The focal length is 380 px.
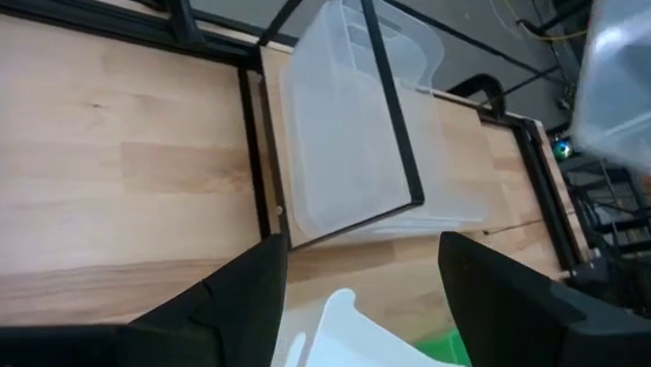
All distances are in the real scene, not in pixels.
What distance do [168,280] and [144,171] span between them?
87 mm

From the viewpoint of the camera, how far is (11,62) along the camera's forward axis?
0.875 feet

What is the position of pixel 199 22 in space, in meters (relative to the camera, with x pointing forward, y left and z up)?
(0.373, 0.124, 0.158)

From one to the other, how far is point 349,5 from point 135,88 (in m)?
0.191

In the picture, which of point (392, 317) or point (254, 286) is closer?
point (254, 286)

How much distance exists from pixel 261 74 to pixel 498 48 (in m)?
3.399

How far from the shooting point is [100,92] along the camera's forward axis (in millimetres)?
299

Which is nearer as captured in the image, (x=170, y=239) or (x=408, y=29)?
(x=170, y=239)

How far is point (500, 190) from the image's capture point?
0.581 meters

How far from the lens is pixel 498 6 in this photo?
3612 mm

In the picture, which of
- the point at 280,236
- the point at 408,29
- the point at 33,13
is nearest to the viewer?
the point at 280,236

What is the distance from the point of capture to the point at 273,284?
88mm

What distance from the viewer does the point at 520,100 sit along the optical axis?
3.147m

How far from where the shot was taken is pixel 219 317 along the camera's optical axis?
6.2cm

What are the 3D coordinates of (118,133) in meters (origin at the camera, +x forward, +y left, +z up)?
(0.297, 0.162, 0.040)

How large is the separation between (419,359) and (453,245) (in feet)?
0.973

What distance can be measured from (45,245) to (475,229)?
46.9 cm

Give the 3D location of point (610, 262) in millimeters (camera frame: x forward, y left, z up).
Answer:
(811, -620, -171)

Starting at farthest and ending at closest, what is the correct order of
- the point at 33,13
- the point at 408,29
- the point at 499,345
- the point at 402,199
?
1. the point at 408,29
2. the point at 33,13
3. the point at 402,199
4. the point at 499,345

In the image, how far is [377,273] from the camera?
1.386 ft

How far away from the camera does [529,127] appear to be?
823mm

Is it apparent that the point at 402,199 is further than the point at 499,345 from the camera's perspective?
Yes

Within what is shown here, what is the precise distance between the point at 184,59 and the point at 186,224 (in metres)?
0.158
